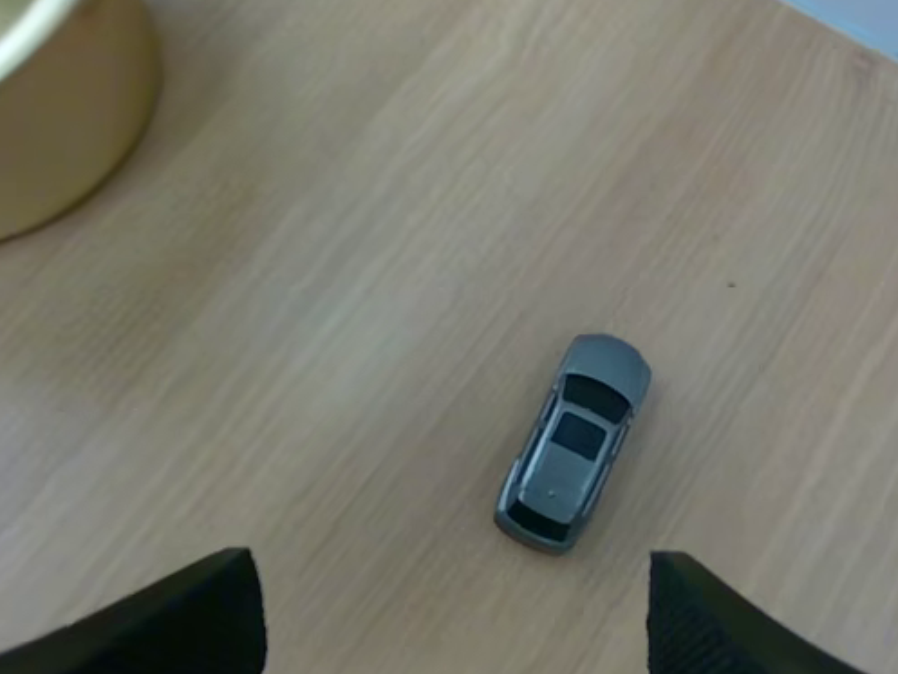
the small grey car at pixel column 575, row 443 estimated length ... 7 cm
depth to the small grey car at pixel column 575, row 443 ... 19 cm
